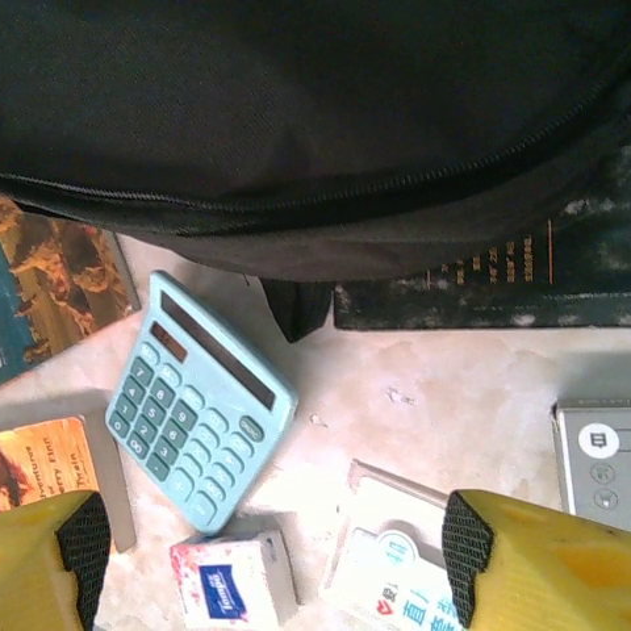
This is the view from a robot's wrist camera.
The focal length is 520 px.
depth at the dark book seen at x=29, y=283 (centimeters): 41.2
the black bag fabric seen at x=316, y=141 left-right relation to gripper: right
lateral gap from the jaws to the calculator (centimeters; use signs: + is right): -4.4
Wrist image vertical direction from the gripper axis for the black bag fabric: up
fingertip-to-dark book seen at x=29, y=283 lateral offset (centimeters; use signs: + is right): -19.5
